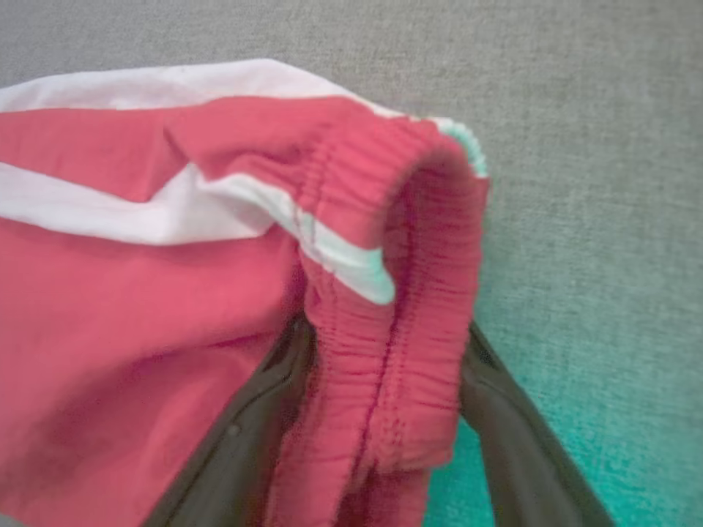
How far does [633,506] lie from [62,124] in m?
0.222

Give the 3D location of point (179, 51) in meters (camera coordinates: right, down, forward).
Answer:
(-0.076, -0.093, 0.169)

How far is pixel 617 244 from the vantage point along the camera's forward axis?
9.1 centimetres

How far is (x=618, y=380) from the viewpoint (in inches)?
3.24

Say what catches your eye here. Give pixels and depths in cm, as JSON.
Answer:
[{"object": "gathered waistband", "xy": [388, 308], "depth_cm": 8.5}]

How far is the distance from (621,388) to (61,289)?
0.167 m

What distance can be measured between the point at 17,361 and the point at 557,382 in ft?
0.531

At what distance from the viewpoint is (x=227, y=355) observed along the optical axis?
101mm

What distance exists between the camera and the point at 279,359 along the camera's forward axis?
0.088 meters

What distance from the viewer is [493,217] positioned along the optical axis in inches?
4.04

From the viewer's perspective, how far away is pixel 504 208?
102 mm

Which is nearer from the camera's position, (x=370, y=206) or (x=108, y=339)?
(x=370, y=206)

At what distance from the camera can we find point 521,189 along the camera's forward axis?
10.2 centimetres

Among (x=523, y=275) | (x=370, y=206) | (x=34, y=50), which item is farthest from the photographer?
(x=34, y=50)

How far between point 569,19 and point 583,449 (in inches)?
5.10

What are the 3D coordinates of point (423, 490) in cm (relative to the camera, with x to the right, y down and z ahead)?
(1.8, 5.6, 8.3)

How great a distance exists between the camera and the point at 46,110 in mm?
156

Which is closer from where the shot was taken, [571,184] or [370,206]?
[370,206]
